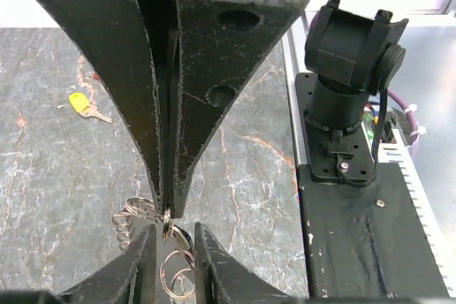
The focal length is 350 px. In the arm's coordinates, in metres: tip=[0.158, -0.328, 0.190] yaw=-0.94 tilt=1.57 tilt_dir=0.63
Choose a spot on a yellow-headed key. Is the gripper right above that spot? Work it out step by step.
Yellow-headed key: at (79, 103)
Going straight down, the gripper lands at: (174, 228)
Error right in the picture ~ -0.156 m
Error up in the picture ~ 0.327 m
Picture right, in the arm's axes = (cos(yaw), sin(yaw)) = (cos(-0.94), sin(-0.94)) = (0.590, -0.808)
Picture up, in the arm's axes = (-sin(yaw), cos(yaw)) = (0.808, 0.590)
Move = error right * picture right + error up * picture up = -0.156 * (0.590, -0.808) + 0.327 * (0.808, 0.590) = (0.172, 0.319) m
New position = tip + move = (0.158, -0.328) + (0.172, 0.319) = (0.330, -0.009) m
Distance to move = sqrt(0.172**2 + 0.319**2) = 0.362 m
Lined up (within 0.02 m)? 0.362 >= 0.02, so no
